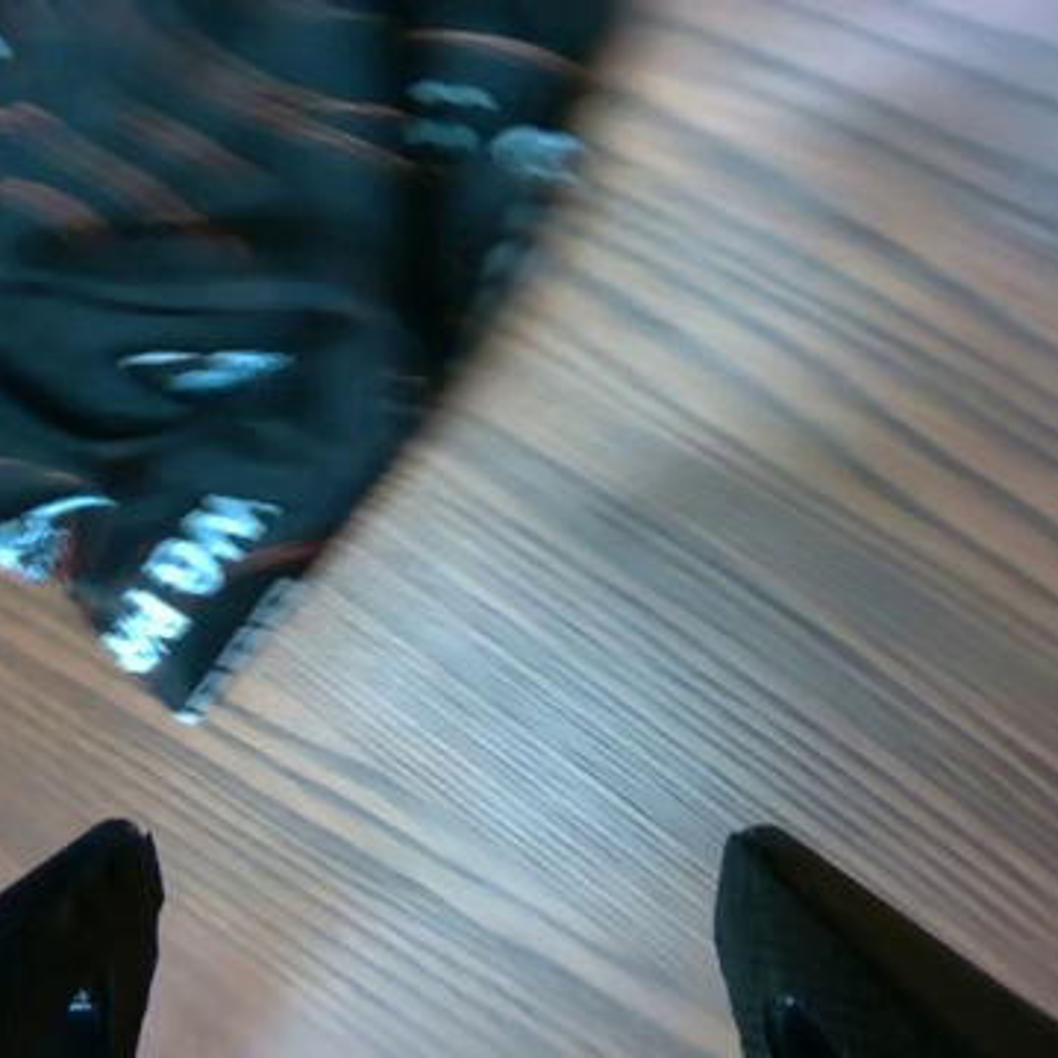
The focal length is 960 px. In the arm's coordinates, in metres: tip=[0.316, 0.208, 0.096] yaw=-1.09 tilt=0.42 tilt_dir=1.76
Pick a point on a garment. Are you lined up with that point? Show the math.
Garment: pixel (145, 230)
Going straight down, the gripper lands at: (646, 553)
Error right in the picture ≈ -0.086 m
Error up in the picture ≈ 0.060 m
Picture right, in the arm's axes = (cos(yaw), sin(yaw)) = (cos(-1.09), sin(-1.09)) = (0.462, -0.887)
Picture up, in the arm's axes = (-sin(yaw), cos(yaw)) = (0.887, 0.462)
Move = error right × picture right + error up × picture up = -0.086 × (0.462, -0.887) + 0.060 × (0.887, 0.462) = (0.013, 0.104) m
Target = tip + move = (0.316, 0.208) + (0.013, 0.104) = (0.329, 0.312) m
Length of the move = √(0.013² + 0.104²) = 0.105 m
Lined up (within 0.02 m)? 0.105 ≥ 0.02, so no
